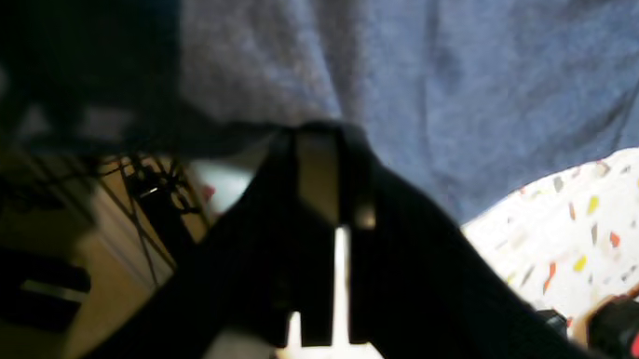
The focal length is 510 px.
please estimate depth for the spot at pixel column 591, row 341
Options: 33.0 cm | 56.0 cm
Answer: 33.0 cm
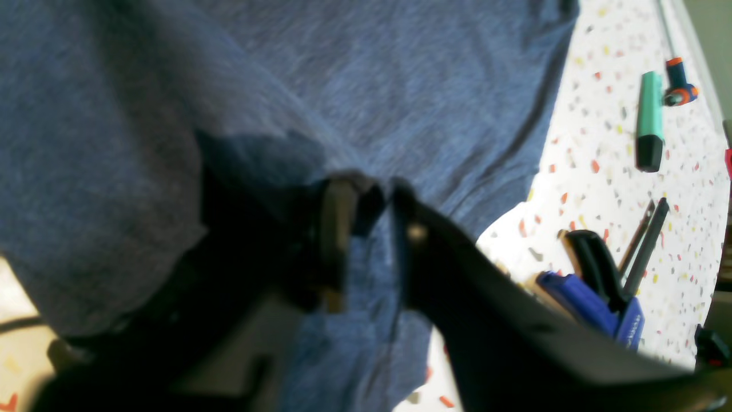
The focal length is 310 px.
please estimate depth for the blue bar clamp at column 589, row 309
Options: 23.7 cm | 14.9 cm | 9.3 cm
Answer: 23.7 cm
